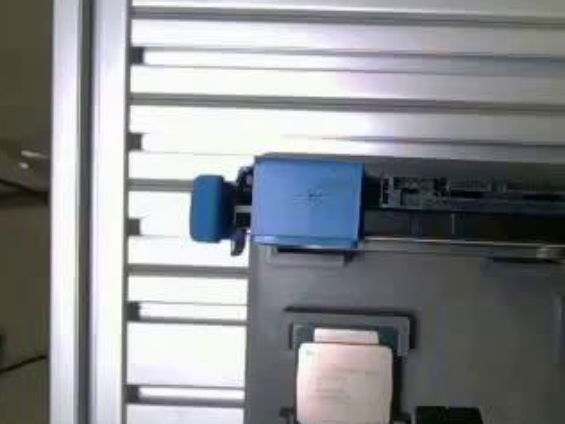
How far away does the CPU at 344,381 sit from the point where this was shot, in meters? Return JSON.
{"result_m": 0.307}
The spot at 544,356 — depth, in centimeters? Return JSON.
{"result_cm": 30.5}
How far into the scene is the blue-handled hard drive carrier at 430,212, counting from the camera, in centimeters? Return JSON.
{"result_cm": 16.9}
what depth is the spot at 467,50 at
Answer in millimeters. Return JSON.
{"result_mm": 317}
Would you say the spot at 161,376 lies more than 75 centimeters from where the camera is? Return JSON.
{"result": false}
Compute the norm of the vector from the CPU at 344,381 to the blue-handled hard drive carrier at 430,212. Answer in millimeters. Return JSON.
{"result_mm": 158}
